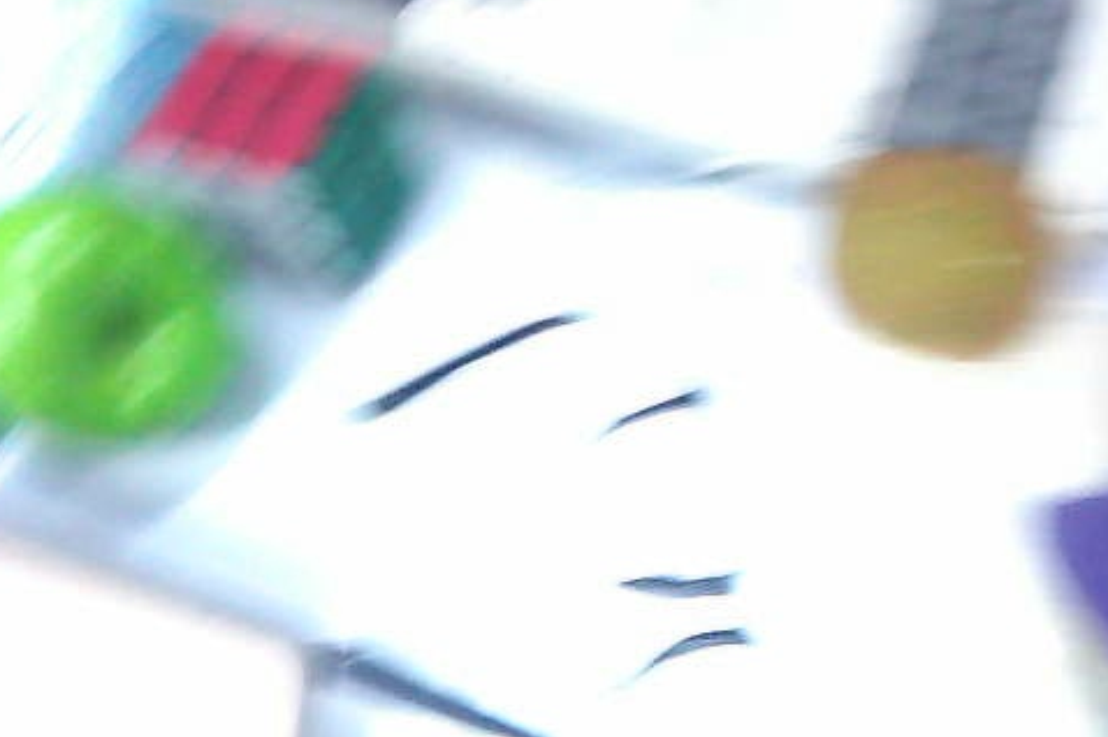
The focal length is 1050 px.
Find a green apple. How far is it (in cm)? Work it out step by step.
Position in the image: (93, 330)
Endpoints: (67, 186), (112, 437)
Span in the image = √((112 − 67)² + (437 − 186)²) = 255 px
Real span ≈ 7.1 cm
Depth = focal length × real span ÷ span in the image = 1050 × 7.1 ÷ 255 = 29.2 cm
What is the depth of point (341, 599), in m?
0.308
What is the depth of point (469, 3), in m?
0.373
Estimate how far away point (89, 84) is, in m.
0.365
